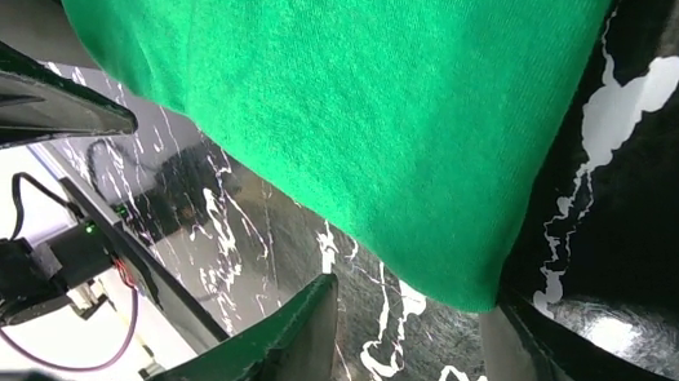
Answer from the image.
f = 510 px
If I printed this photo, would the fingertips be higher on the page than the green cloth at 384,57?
No
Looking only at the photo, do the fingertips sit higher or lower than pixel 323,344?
Higher
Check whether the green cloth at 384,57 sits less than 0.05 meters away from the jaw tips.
No
